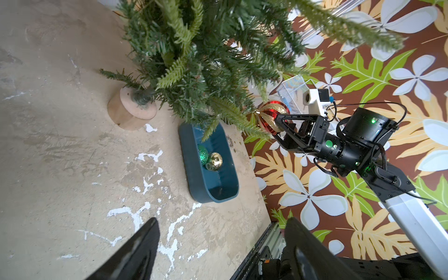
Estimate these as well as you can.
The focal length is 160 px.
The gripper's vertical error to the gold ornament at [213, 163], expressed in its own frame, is 18 cm down.
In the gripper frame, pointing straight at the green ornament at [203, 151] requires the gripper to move down.
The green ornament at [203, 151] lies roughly 32 cm from the fingertips.
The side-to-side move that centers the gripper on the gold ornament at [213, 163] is 3 cm to the left.
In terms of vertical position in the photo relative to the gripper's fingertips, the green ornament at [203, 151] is further up.
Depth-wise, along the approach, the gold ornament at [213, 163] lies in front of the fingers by 31 cm.
